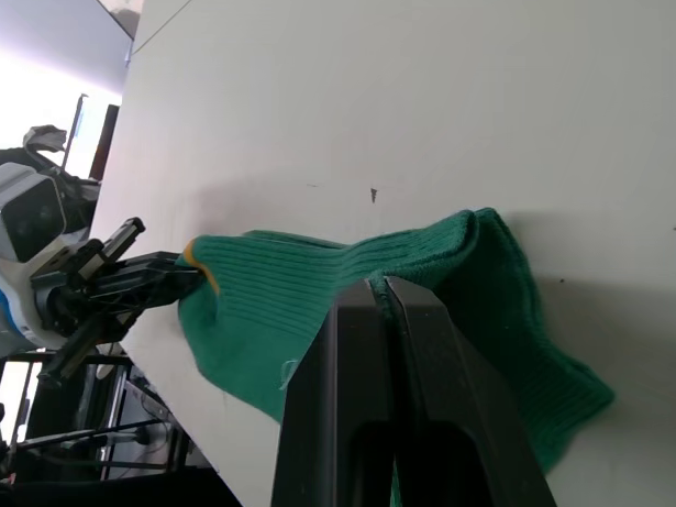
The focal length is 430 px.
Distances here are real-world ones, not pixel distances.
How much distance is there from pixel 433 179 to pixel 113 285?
8.54 inches

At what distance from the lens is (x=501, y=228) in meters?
0.12

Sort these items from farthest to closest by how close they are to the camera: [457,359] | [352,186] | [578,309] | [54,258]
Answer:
[54,258] → [352,186] → [578,309] → [457,359]

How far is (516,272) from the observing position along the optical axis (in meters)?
0.12

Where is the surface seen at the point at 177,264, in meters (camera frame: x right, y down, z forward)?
(-0.096, 0.007, 0.260)

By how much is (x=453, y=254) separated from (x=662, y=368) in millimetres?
54

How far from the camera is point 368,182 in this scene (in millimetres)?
193

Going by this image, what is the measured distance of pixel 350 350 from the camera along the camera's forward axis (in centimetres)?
6.5

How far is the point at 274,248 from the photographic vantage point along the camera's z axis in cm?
18.6

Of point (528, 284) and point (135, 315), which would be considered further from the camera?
point (135, 315)

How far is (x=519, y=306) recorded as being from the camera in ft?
0.37

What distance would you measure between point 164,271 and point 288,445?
223 millimetres

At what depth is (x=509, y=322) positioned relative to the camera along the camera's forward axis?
11.4 cm

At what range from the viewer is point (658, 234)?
0.10 metres

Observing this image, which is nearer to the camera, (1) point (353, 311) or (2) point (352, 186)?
(1) point (353, 311)

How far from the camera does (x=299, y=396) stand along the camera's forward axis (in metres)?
0.06

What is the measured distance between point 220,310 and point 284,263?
6.0 centimetres

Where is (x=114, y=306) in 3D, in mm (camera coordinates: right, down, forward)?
(-145, 34, 281)

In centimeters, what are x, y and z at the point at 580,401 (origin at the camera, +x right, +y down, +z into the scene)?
(6.0, 3.7, 10.6)

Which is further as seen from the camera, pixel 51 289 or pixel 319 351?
pixel 51 289

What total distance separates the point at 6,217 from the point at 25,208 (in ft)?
0.04

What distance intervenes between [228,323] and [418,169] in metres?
0.12

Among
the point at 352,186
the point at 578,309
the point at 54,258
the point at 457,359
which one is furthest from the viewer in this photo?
the point at 54,258
